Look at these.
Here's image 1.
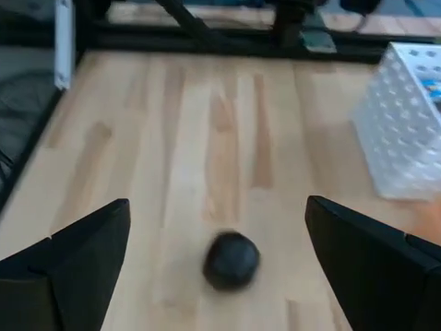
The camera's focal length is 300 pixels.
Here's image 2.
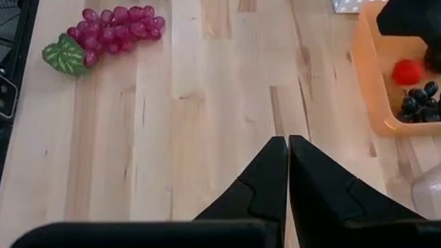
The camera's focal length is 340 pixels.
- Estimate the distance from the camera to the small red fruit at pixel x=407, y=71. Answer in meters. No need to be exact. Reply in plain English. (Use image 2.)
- The small red fruit at pixel x=407, y=71 sits about 0.48 m away.
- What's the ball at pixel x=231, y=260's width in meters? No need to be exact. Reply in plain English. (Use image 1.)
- Maybe 0.05 m.
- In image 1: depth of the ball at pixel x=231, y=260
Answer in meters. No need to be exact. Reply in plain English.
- About 0.27 m.
